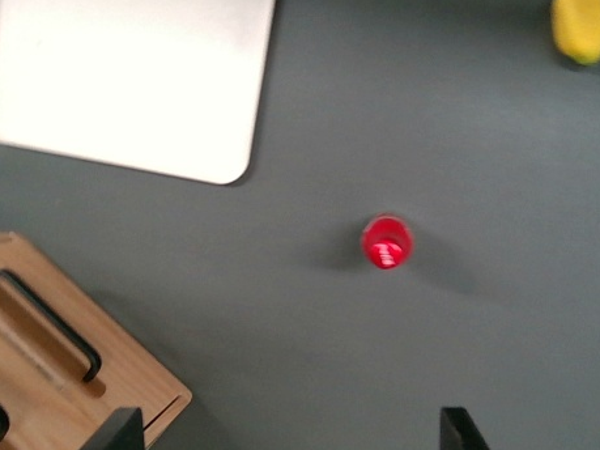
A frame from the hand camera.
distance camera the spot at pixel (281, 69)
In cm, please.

63.0 cm.

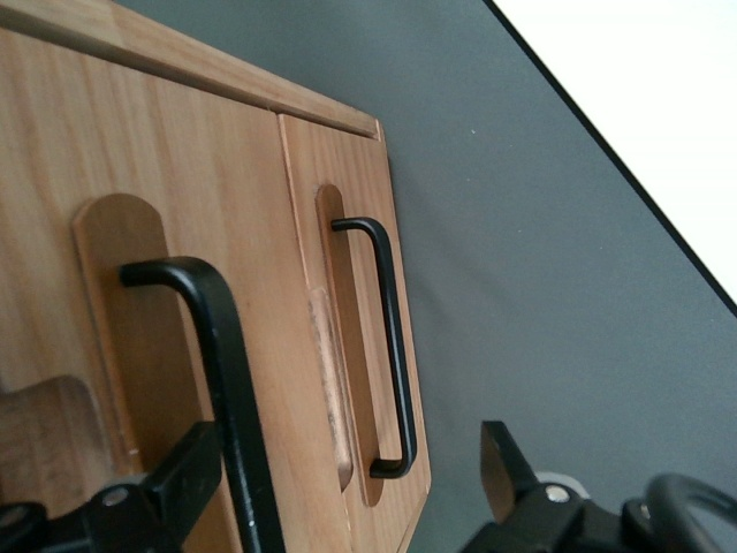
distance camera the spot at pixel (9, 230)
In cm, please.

10.9 cm.

